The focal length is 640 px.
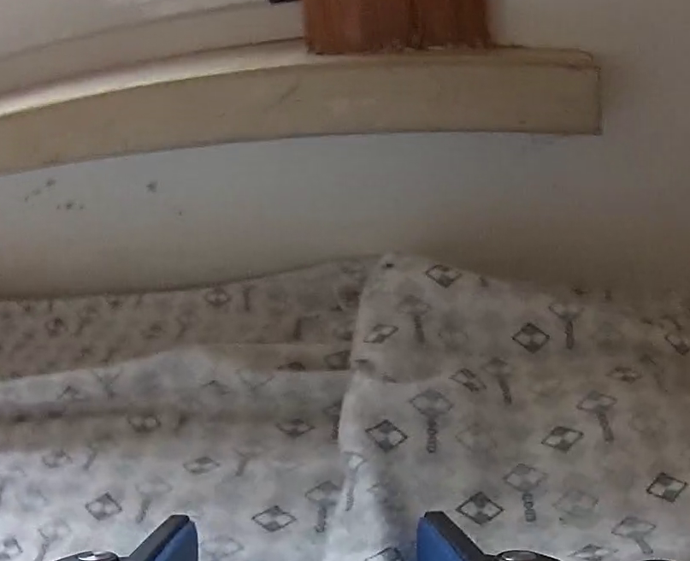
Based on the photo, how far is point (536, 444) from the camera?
17.8cm

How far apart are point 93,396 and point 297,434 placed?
0.274 feet

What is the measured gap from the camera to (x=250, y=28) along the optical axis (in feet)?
1.137

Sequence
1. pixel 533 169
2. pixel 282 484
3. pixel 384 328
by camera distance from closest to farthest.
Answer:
pixel 282 484 < pixel 384 328 < pixel 533 169

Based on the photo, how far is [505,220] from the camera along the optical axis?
10.75 inches

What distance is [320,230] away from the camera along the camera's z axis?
0.289 meters

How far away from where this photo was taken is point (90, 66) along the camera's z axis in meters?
0.367

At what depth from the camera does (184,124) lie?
238 mm

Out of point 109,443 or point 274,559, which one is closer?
point 274,559

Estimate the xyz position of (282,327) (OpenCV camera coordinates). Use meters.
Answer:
(-0.026, 0.019, 0.263)

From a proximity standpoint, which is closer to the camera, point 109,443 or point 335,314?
point 109,443

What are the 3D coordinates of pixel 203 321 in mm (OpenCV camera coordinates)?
(-63, 17, 279)

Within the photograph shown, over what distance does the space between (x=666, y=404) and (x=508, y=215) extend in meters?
0.116

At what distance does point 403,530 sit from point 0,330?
0.244 metres

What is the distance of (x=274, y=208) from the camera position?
0.943 ft

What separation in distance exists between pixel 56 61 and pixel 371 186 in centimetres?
24.0

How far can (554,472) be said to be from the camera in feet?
0.548

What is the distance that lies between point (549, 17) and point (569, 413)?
15.3 cm

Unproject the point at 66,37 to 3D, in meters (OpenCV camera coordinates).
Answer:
(-0.173, -0.162, 0.361)

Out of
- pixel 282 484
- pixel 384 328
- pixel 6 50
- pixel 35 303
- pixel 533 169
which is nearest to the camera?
pixel 282 484

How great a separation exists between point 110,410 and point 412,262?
0.128m

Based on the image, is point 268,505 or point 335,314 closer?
point 268,505

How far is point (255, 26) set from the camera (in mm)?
345
